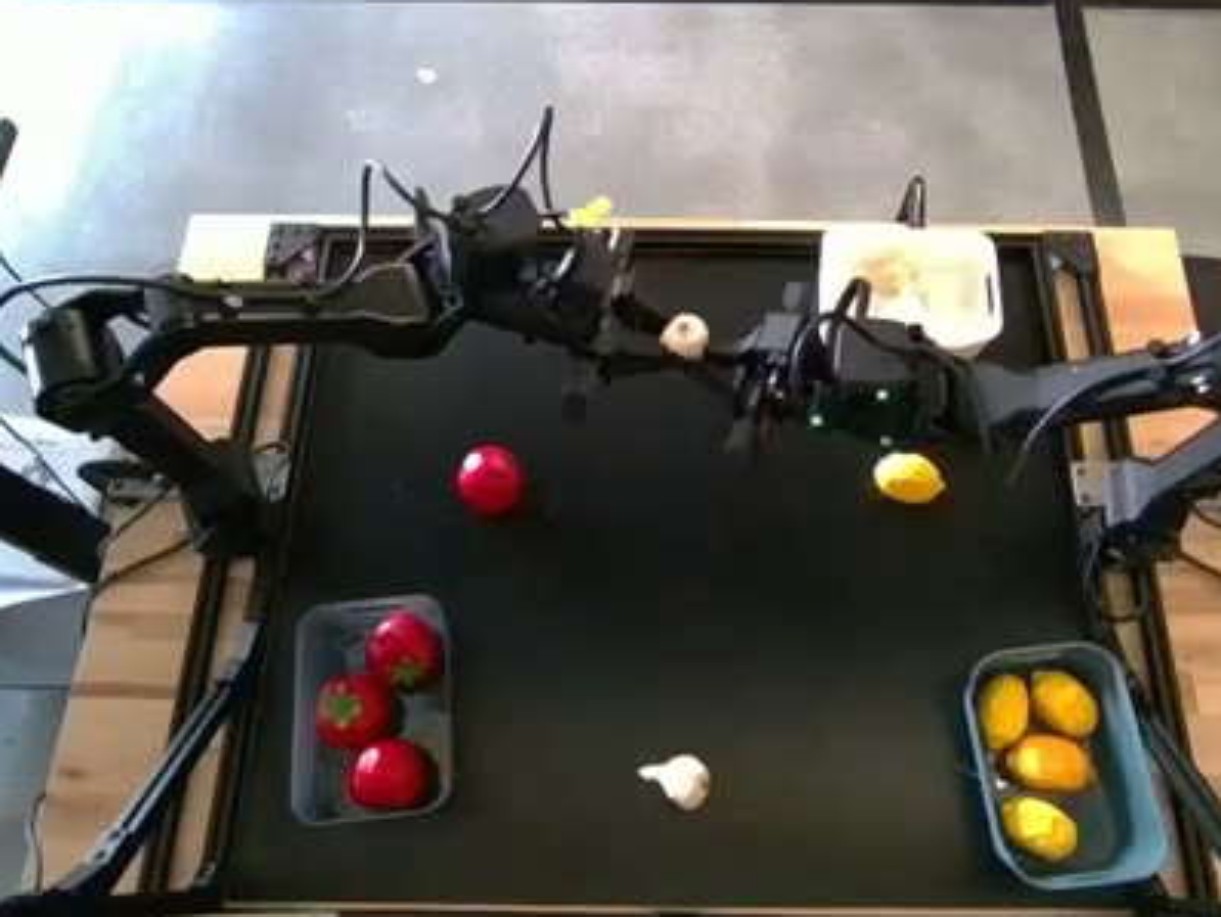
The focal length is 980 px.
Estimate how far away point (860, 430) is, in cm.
81.0
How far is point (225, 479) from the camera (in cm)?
89.5
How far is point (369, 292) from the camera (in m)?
0.788
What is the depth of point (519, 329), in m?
0.842
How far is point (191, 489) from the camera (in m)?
0.884
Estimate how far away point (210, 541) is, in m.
0.938
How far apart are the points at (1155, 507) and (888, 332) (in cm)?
34.4
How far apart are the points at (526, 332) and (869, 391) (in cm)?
29.8
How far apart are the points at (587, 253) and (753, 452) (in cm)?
21.0
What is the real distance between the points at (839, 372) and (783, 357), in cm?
7.1
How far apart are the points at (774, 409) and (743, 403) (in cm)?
2.7
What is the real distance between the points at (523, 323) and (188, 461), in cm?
31.3
